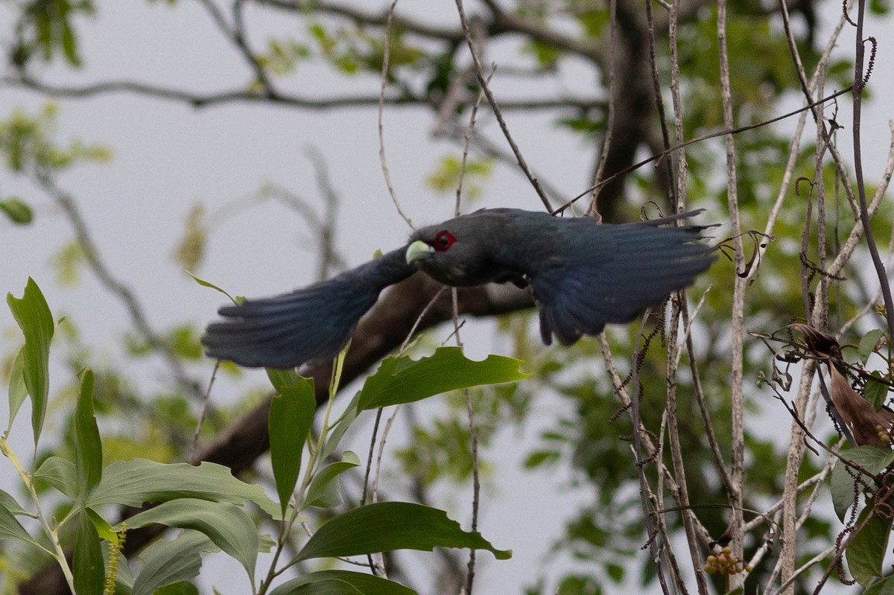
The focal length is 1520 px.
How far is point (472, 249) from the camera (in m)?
1.154
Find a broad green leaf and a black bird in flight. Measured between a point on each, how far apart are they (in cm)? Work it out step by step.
Broad green leaf: pixel (392, 532), depth: about 107.6 cm
Black bird in flight: pixel (466, 258), depth: about 115.1 cm
Gap across the image: about 20.3 cm
Depth gap = 115.1 - 107.6 = 7.5 cm
Straight-line distance = sqrt(gap across the image^2 + depth gap^2) = sqrt(20.3^2 + 7.5^2) = 21.6 cm
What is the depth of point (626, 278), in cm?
107.9
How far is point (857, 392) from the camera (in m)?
1.100
